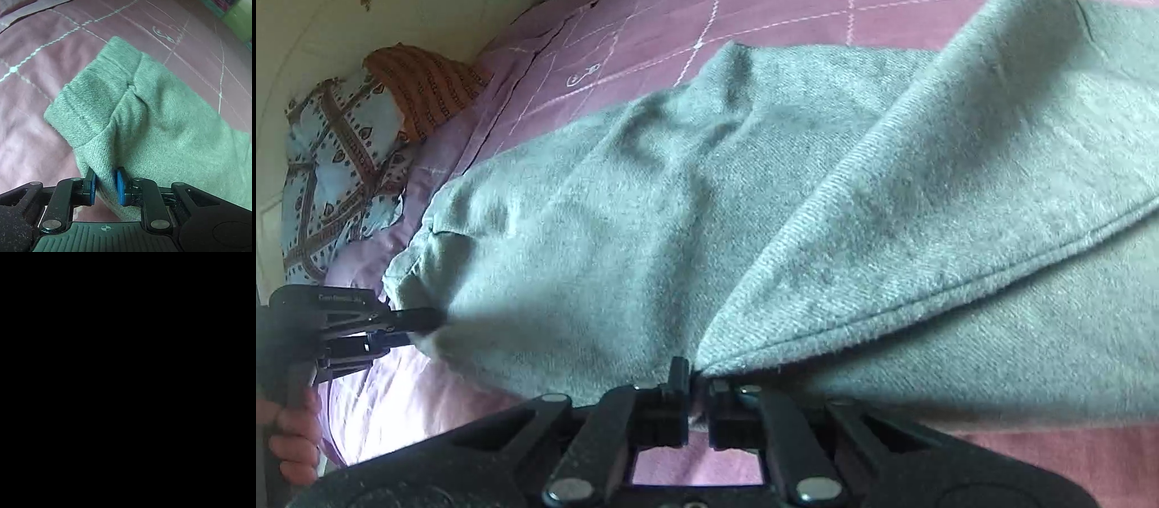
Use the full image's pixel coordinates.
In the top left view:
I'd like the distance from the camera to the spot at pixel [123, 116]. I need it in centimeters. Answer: About 16.4 cm.
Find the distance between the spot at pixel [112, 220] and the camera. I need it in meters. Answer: Close to 0.158 m.
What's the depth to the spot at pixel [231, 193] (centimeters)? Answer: Approximately 24.3 cm.
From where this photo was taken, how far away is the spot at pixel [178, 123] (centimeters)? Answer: I'd say 22.3 cm.
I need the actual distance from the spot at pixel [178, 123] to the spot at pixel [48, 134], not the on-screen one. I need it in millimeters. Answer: Just about 151 mm.
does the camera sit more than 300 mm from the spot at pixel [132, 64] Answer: no
